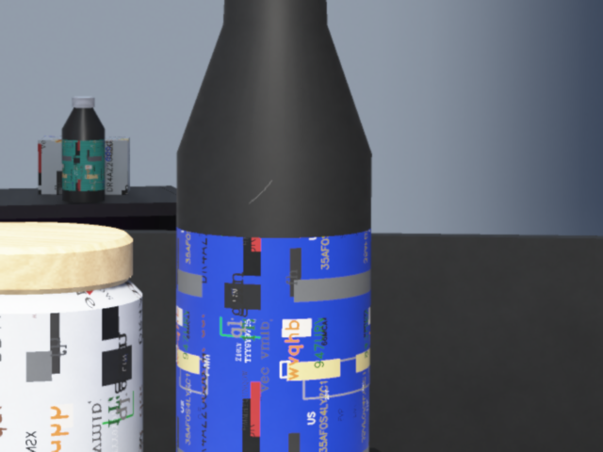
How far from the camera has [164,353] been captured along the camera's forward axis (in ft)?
5.807

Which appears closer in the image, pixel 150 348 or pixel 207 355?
pixel 207 355

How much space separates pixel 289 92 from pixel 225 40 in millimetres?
28

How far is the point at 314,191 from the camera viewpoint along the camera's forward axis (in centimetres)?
62.0

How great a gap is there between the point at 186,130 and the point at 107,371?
8.3 cm

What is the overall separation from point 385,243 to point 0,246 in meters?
1.112

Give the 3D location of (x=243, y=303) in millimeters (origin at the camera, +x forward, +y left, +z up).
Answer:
(622, 17, -23)

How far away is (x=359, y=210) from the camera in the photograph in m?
0.633

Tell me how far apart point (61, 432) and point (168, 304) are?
1110mm

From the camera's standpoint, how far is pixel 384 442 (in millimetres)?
1772

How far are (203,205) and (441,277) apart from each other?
1138mm

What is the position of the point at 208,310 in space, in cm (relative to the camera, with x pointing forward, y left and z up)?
(62.8, 2.8, -2.5)

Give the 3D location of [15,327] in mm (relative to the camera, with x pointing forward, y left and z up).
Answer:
(648, 88, -31)

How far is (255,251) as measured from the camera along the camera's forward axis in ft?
2.034

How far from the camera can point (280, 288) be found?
2.036 ft

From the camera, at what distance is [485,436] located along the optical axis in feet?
5.801

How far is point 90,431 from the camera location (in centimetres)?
66.1

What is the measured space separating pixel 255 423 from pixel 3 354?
84mm

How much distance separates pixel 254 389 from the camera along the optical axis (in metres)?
0.625
